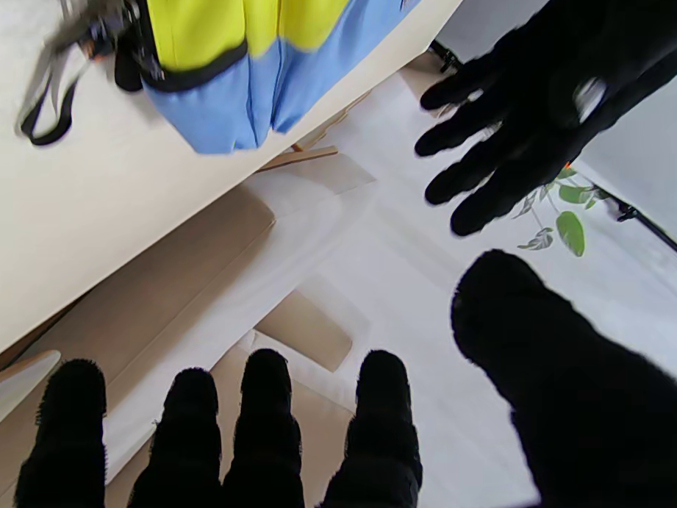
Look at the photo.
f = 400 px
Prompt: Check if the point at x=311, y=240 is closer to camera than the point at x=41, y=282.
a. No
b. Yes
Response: a

